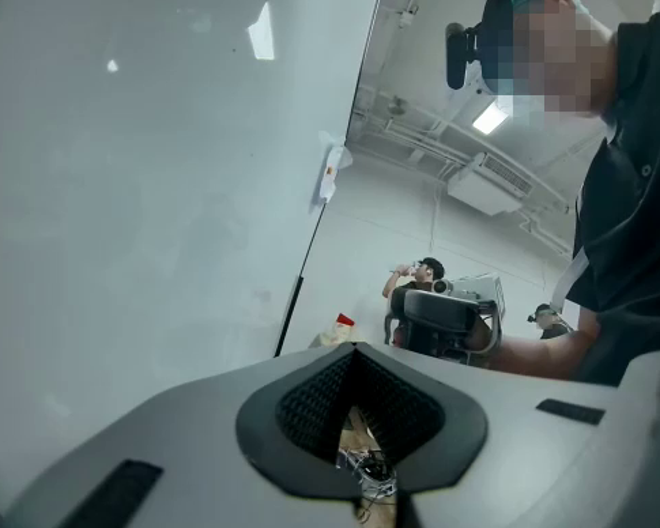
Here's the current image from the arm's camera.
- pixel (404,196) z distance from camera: 246.5 centimetres
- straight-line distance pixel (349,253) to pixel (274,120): 214.6 centimetres
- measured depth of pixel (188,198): 10.7 centimetres
